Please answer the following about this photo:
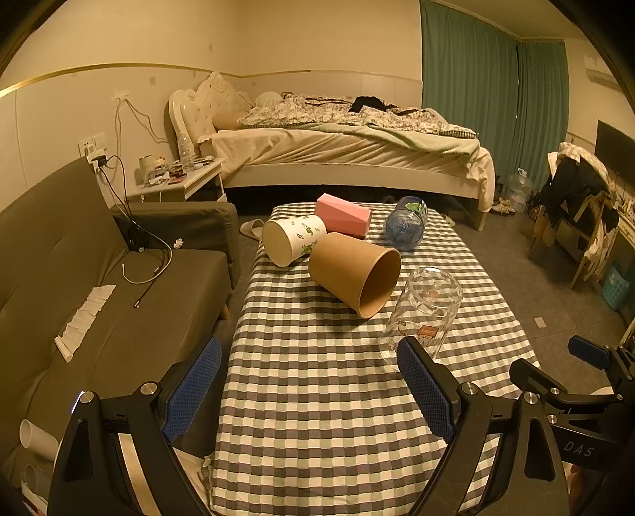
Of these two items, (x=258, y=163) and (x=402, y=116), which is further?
(x=402, y=116)

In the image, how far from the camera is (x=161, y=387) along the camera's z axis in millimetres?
64

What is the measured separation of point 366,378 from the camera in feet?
0.760

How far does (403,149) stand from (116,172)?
1.567m

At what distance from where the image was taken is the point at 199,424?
0.575 m

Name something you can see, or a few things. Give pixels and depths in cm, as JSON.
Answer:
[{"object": "brown cup", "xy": [353, 272], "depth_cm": 25.7}, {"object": "sofa", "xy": [99, 278], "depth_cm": 65.8}, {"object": "white cup", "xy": [291, 240], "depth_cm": 33.5}]

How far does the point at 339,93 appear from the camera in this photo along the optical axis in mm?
2225

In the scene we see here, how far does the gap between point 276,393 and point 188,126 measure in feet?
5.315

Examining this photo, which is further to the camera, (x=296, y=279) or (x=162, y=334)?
(x=162, y=334)

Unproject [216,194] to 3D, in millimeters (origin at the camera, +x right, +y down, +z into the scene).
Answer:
(-560, -472, 1357)

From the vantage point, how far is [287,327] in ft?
0.940

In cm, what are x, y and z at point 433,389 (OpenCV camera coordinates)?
(4.5, 4.2, 7.2)

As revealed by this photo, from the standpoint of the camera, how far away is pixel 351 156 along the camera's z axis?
1.317 metres

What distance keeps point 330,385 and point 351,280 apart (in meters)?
0.112

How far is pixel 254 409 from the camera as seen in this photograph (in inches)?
8.10

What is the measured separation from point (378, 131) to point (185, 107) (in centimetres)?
121.7

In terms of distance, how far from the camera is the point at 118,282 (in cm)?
66.1

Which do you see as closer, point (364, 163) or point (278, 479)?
point (278, 479)
